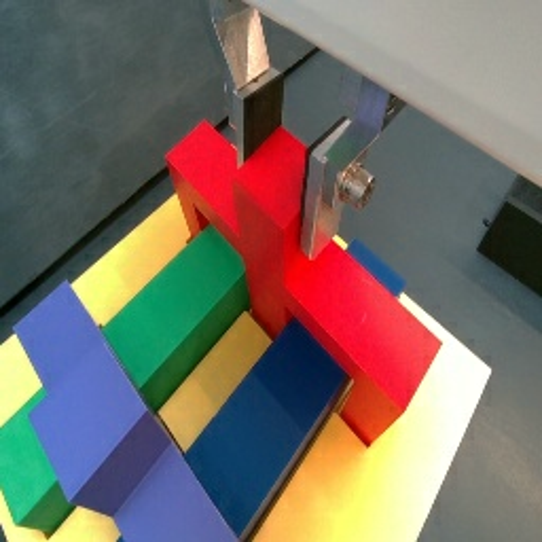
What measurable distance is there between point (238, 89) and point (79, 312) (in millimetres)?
116

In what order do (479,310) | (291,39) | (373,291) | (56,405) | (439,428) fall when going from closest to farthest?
1. (56,405)
2. (373,291)
3. (439,428)
4. (479,310)
5. (291,39)

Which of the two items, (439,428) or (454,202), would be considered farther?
(454,202)

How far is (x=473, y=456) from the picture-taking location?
22.5cm

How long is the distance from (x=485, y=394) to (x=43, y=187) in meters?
0.38

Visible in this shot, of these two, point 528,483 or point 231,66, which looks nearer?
point 231,66

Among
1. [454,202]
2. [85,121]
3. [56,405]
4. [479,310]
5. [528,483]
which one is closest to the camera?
[56,405]

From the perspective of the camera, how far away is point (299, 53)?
1.429ft

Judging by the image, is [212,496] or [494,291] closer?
[212,496]

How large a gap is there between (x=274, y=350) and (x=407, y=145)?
287 mm

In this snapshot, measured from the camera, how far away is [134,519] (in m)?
0.13

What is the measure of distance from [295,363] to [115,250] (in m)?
0.15

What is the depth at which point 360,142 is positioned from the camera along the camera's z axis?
0.11 metres

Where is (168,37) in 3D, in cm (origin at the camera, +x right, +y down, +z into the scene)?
(-10.0, -18.5, 34.3)

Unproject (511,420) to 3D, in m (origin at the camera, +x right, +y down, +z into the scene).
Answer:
(0.177, 0.079, 0.236)

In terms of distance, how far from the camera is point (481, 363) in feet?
0.65

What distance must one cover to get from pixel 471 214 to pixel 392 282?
190 mm

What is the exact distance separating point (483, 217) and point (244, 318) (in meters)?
0.26

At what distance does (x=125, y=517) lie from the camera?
0.13 m

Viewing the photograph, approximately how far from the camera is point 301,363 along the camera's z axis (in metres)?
0.17

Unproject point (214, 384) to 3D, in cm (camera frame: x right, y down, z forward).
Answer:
(-2.9, 4.9, 19.4)

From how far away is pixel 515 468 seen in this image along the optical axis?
22.2cm

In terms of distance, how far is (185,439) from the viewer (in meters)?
0.18
